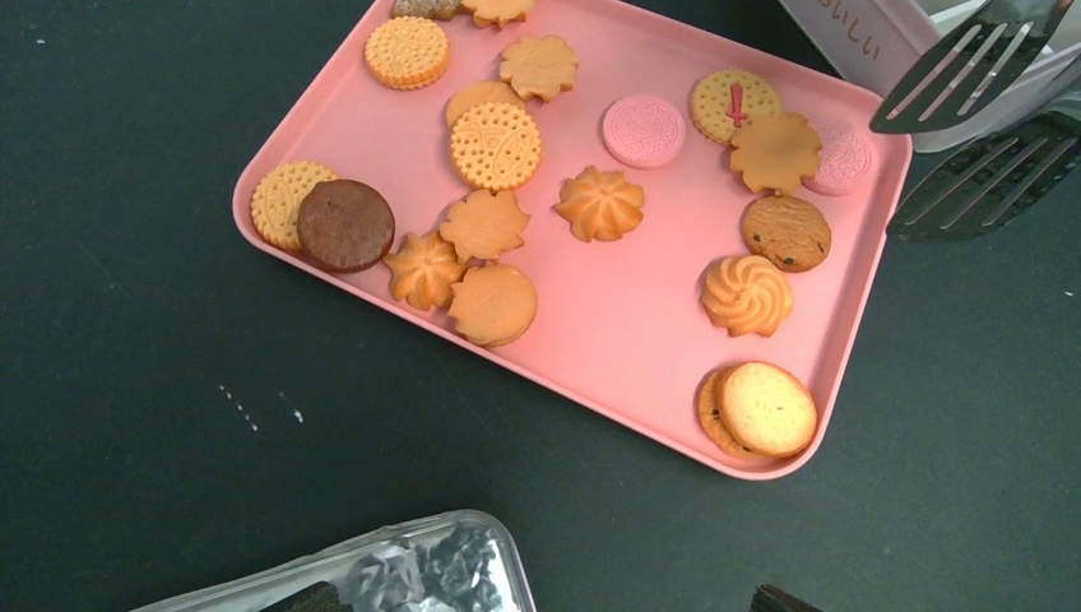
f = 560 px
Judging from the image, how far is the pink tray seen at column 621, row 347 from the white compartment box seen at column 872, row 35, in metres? About 0.210 m.
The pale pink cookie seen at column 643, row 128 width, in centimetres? My estimate is 4.3 cm.
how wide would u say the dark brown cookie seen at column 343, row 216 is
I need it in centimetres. Looks like 4.3 cm.
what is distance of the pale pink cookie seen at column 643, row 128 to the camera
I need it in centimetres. Somewhere near 29.3 cm.
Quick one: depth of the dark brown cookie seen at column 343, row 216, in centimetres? 25.8 cm from the camera.
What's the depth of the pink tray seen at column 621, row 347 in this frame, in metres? Roughly 0.259 m from the viewpoint.
